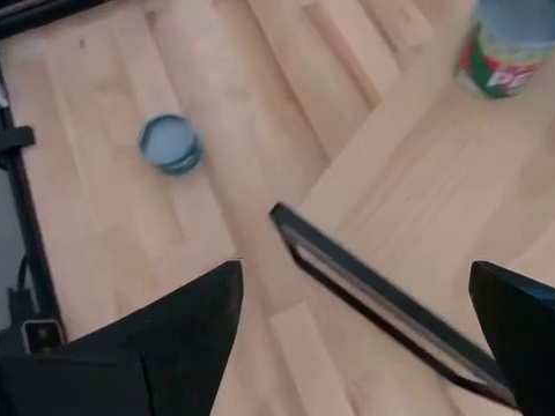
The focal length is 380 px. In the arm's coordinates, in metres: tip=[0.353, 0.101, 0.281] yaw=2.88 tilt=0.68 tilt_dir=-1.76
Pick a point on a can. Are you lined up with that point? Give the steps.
Can: pixel (523, 27)
Where the gripper would land if it went straight down: (353, 317)
Offset right in the image ≈ 0.117 m
Offset up in the image ≈ 0.182 m
Image right, in the arm's axes = (cos(yaw), sin(yaw)) = (cos(2.88), sin(2.88)) = (-0.966, 0.259)
Image up, in the arm's axes = (-sin(yaw), cos(yaw)) = (-0.259, -0.966)
Move = offset right × image right + offset up × image up = 0.117 × (-0.966, 0.259) + 0.182 × (-0.259, -0.966) = (-0.160, -0.146) m
New position = tip + move = (0.353, 0.101) + (-0.160, -0.146) = (0.193, -0.045) m
Length of the move = √((-0.160)² + (-0.146)²) = 0.217 m
Lined up (within 0.02 m)? 0.217 ≥ 0.02, so no
